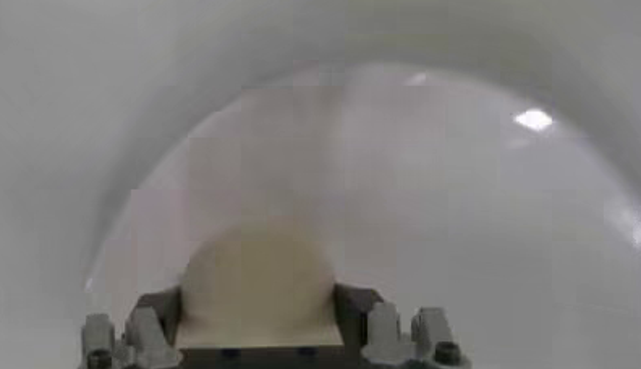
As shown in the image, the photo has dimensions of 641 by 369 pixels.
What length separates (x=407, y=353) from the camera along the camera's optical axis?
17.0 cm

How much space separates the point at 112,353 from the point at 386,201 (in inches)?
6.98

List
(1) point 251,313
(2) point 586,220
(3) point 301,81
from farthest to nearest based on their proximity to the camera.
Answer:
1. (2) point 586,220
2. (3) point 301,81
3. (1) point 251,313

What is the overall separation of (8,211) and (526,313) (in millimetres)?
289

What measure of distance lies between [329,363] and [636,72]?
261 mm

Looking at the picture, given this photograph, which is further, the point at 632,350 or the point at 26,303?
the point at 632,350

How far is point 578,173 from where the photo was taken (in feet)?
0.978

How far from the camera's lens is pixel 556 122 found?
0.291 meters

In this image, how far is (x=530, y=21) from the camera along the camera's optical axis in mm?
315

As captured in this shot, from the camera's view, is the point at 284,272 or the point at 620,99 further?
the point at 620,99

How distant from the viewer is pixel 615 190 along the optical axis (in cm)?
29.8

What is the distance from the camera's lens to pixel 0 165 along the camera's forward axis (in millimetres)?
272

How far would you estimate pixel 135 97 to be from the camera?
28.4 cm

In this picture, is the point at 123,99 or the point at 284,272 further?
the point at 123,99

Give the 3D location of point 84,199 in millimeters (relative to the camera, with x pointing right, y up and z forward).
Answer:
(-130, -8, 279)

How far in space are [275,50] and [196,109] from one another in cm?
5.4

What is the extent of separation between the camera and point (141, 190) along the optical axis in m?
0.257

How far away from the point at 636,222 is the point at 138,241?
257 mm

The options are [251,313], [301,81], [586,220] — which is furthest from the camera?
[586,220]

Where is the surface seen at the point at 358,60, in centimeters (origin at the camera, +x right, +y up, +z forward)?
(2.0, 6.8, 30.1)

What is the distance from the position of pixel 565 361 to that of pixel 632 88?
156mm

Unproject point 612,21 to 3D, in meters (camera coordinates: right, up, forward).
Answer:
(0.161, 0.091, 0.322)

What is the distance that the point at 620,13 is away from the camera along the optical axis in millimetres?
322
